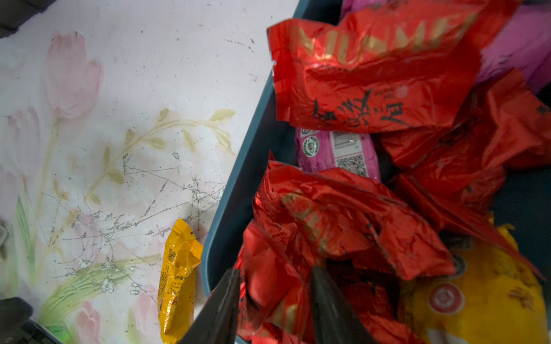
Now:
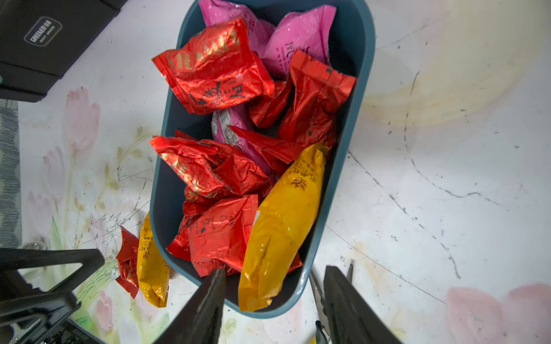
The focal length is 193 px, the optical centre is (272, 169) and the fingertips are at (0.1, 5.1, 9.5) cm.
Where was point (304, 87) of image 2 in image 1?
[502, 128]
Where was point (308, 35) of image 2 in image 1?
[537, 47]
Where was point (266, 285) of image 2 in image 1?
out of view
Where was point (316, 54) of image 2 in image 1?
[529, 79]
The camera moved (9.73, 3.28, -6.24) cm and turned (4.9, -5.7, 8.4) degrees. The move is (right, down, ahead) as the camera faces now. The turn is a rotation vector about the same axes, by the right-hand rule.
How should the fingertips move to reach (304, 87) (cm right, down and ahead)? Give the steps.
In image 1: (502, 128)
Lens distortion: small
Without the rotation = (502, 128) rotated by (-4.9, 5.7, -8.4) degrees = (539, 103)
Shift in x = 539 - 304 = 235 px
Pixels from centre = 539 - 272 = 267 px
Depth = (focal length * move right - pixels from centre * move ahead) / shift = (193 * 9.73 - 267 * (-6.24)) / 235 = (1877.89 - (-1666.08)) / 235 = 3543.97 / 235 = 15.1 cm
Right of the camera: about 2.5 cm
Down from the camera: about -5.9 cm
From the fingertips = (right, down, depth) - fingertips = (2.5, -5.9, 15.1) - (0.1, 5.1, 9.5) = (2.4, -11.0, 5.6) cm
Between the fingers? no
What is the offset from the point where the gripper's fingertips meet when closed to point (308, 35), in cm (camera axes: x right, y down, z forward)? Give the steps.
In image 1: (537, 47)
Lens distortion: small
Without the rotation = (537, 47) rotated by (-4.9, 5.7, -8.4) degrees = (558, 12)
Shift in x = 558 - 308 = 250 px
Pixels from centre = 558 - 272 = 286 px
Depth = (focal length * move right - pixels from centre * move ahead) / shift = (193 * 9.73 - 286 * (-6.24)) / 250 = (1877.89 - (-1784.64)) / 250 = 3662.53 / 250 = 14.7 cm
Right of the camera: about 2.7 cm
Down from the camera: about -9.5 cm
From the fingertips = (right, down, depth) - fingertips = (2.7, -9.5, 14.7) - (0.1, 5.1, 9.5) = (2.6, -14.6, 5.2) cm
Between the fingers? no
